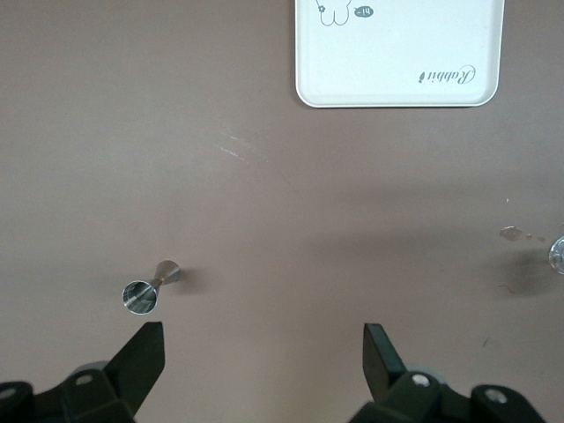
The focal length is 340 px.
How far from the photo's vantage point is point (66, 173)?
0.544m

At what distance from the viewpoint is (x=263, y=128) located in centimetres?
53.4

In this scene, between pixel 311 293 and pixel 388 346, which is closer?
pixel 388 346

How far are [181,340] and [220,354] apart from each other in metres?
0.071

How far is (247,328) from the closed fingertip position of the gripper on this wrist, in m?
0.442

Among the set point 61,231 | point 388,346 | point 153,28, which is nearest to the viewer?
point 388,346

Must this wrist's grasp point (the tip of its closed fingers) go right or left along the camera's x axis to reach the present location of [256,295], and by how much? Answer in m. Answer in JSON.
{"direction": "left", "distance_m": 0.037}

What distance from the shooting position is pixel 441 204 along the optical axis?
1.812 ft

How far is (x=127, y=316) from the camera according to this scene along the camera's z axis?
0.581 metres

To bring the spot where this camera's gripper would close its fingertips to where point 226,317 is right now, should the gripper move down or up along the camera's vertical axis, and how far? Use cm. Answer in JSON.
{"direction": "down", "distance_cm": 11.2}

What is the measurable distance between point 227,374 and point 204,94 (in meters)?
0.472

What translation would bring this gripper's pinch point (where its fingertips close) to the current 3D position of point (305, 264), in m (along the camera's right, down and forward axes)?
(0.044, 0.020, 0.403)

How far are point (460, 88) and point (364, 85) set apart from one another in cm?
14.9

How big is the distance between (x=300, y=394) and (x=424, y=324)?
0.248 metres

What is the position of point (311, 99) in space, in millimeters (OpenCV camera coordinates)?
(41, -178, 523)

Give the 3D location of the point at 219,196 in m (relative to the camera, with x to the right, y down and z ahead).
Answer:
(-0.104, -0.031, 0.550)

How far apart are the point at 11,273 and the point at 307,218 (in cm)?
50.4

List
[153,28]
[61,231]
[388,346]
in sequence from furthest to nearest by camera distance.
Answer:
[61,231] → [153,28] → [388,346]

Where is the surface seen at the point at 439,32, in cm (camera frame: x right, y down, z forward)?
(23.4, -27.7, 51.2)

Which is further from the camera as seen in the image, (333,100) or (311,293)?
(311,293)

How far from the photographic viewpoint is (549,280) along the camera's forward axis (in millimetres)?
572

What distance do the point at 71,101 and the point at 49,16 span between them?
0.125 meters

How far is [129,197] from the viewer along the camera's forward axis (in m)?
0.550

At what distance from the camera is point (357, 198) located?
551mm

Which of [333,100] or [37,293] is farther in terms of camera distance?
[37,293]

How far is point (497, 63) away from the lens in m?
0.514

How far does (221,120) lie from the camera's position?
533 millimetres
